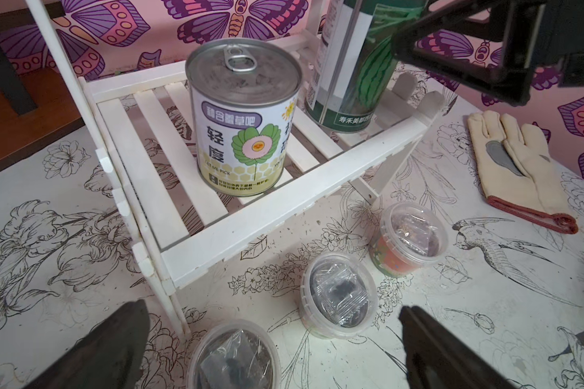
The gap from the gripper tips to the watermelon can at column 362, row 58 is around 0.192 m.
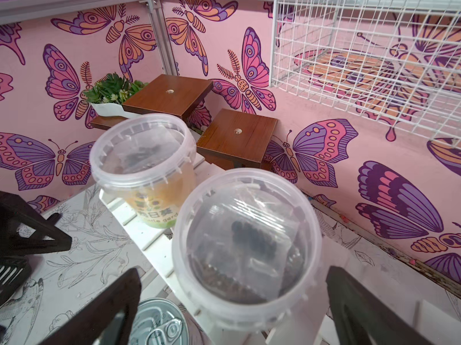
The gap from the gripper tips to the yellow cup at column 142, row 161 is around 0.090 m.
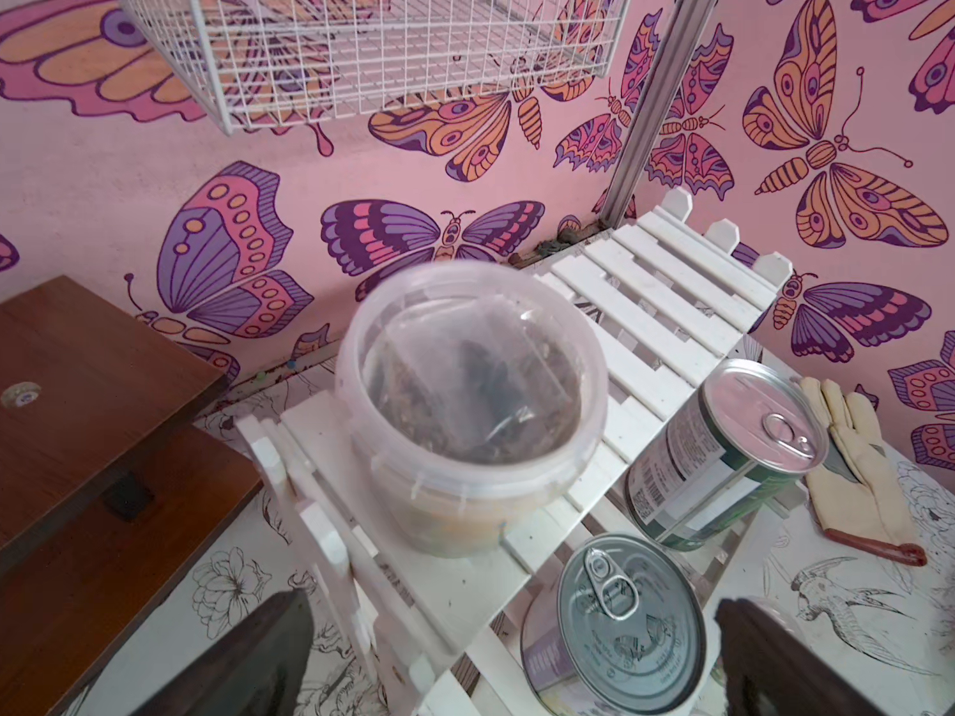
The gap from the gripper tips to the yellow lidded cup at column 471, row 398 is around 0.047 m.
